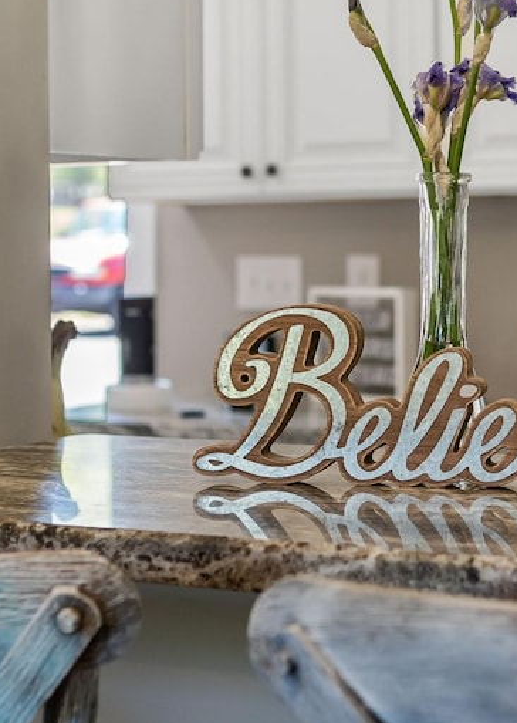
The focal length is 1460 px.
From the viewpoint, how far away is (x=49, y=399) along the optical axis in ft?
4.70

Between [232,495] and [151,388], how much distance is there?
84.4 inches

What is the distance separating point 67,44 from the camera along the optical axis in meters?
1.49

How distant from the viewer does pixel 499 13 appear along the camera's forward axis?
3.52ft

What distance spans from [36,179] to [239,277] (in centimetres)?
210

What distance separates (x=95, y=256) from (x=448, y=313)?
2993 millimetres

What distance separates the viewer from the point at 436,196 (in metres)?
1.09

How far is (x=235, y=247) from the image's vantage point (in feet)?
11.5

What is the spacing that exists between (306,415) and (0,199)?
1877 millimetres

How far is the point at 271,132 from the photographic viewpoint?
308 cm

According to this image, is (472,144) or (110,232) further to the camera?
(110,232)

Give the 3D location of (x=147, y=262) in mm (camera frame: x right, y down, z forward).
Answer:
(-272, -243, 3581)

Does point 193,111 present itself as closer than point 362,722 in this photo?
No

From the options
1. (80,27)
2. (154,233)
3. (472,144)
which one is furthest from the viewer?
(154,233)

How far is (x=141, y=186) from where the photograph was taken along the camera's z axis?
3227 mm

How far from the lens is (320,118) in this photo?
3029 millimetres

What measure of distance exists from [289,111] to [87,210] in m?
1.07

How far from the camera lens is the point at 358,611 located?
572 millimetres

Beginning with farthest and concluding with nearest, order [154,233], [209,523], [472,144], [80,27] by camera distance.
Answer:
[154,233]
[472,144]
[80,27]
[209,523]

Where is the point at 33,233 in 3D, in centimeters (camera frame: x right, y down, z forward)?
(-21, -12, 139)

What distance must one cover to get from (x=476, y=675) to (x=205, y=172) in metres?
2.65

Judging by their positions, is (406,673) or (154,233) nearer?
(406,673)

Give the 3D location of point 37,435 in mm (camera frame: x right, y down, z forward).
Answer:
(-212, 71, 1417)
